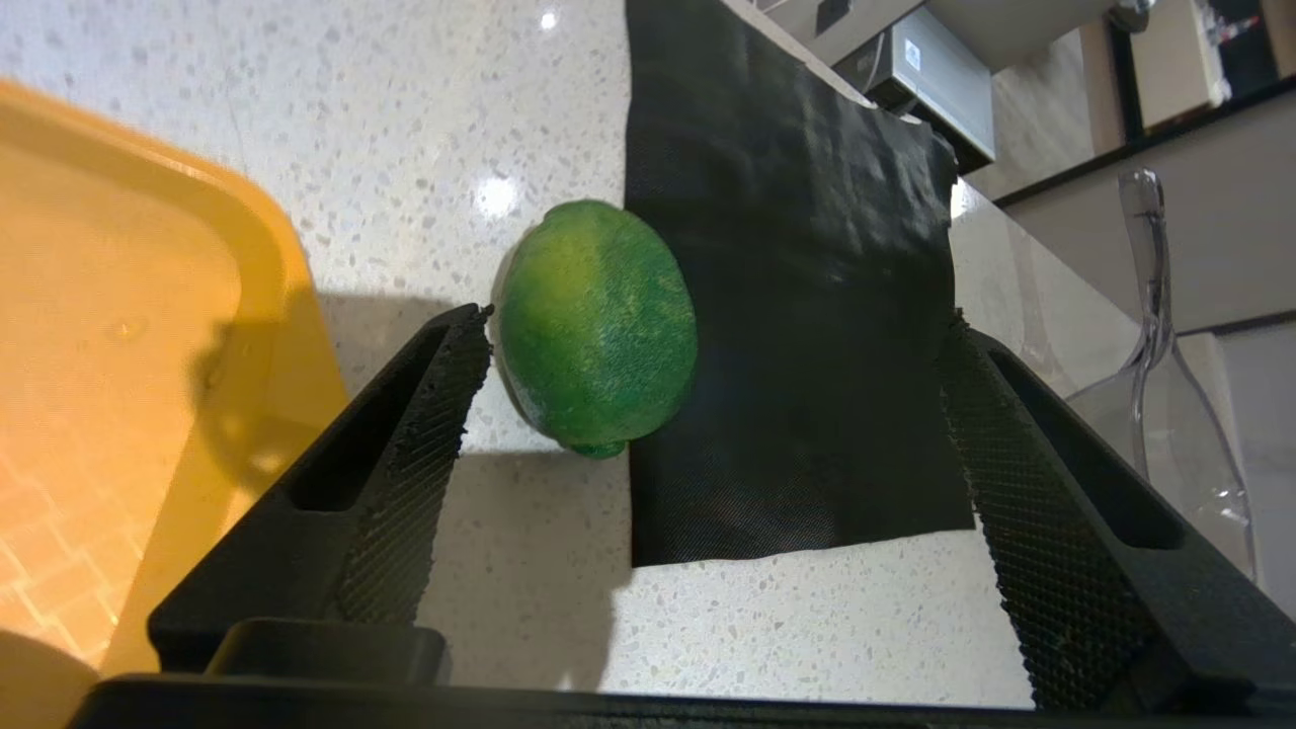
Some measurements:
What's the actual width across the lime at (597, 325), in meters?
roughly 0.080 m
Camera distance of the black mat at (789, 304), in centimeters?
roughly 34.0 cm
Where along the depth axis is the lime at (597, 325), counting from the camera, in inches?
roughly 8.0 in
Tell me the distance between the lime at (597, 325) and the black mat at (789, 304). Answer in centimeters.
roughly 16.4 cm
